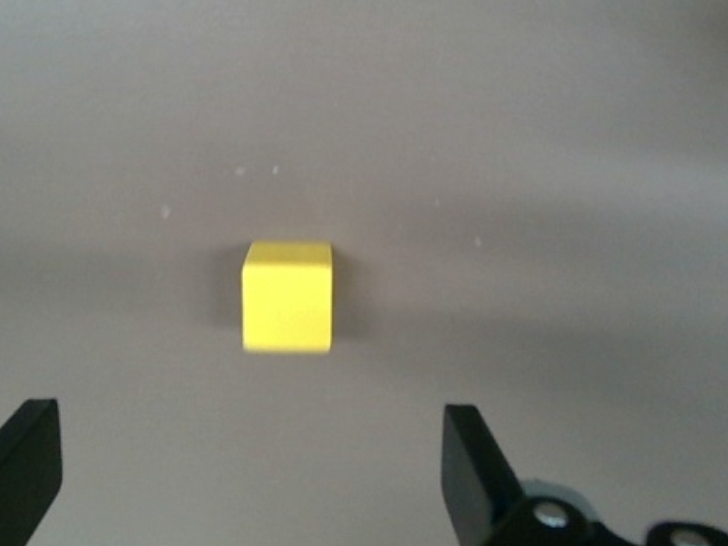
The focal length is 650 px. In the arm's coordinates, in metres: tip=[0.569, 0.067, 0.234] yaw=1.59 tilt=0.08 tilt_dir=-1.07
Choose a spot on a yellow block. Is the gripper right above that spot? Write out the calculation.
Yellow block: pixel (287, 280)
Spot straight below the gripper: (306, 221)
Offset right in the picture: about -0.008 m
Offset up in the picture: about -0.024 m
Picture right, in the arm's axes = (cos(yaw), sin(yaw)) = (cos(1.59), sin(1.59)) = (-0.019, 1.000)
Picture up, in the arm's axes = (-sin(yaw), cos(yaw)) = (-1.000, -0.019)
Move = offset right * picture right + offset up * picture up = -0.008 * (-0.019, 1.000) + (-0.024) * (-1.000, -0.019) = (0.024, -0.008) m
New position = tip + move = (0.569, 0.067) + (0.024, -0.008) = (0.593, 0.059) m
Length of the move = sqrt(0.024^2 + (-0.008)^2) = 0.025 m
Lined up (within 0.02 m)? 0.025 >= 0.02, so no
